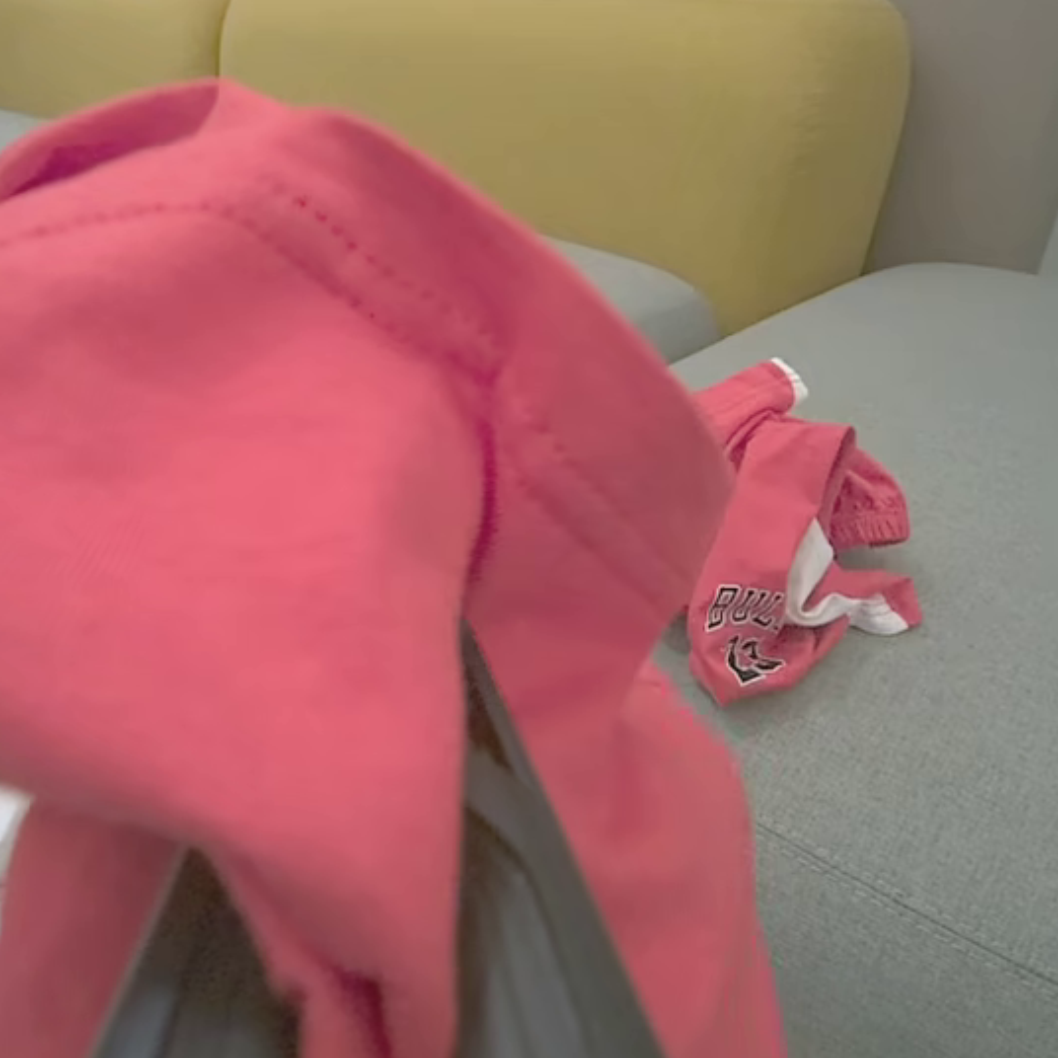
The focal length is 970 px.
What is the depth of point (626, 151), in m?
1.311
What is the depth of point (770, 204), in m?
1.199
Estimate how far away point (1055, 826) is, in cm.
41.7
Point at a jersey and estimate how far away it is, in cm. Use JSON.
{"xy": [792, 531], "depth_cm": 47.8}
